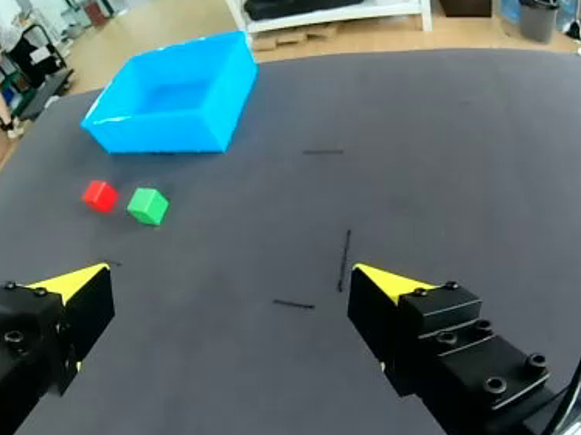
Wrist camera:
For this image, determine the depth of the surface at <393, 154>.
a: 15.6cm
b: 32.1cm
c: 7.6cm
d: 66.0cm

b

In this photo, does the surface at <180, 309> lie less than 19cm from the point the shot was taken from?
a: No
b: Yes

a

Is the gap between the camera and the surface at <117, 302> smaller than 70cm?
a: Yes
b: No

a

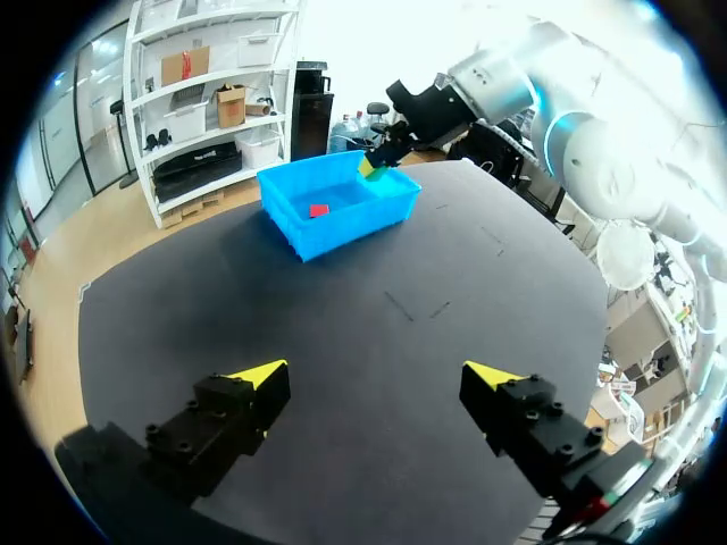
For this image, determine the depth of the surface at <558, 200>.
a: 172.4cm
b: 110.7cm

b

In this photo, does the surface at <325, 153> lie less than 300cm from the point the shot was taken from?
a: Yes
b: No

a

Is the gap between the camera and the surface at <539, 225> smaller than 100cm?
a: No
b: Yes

b

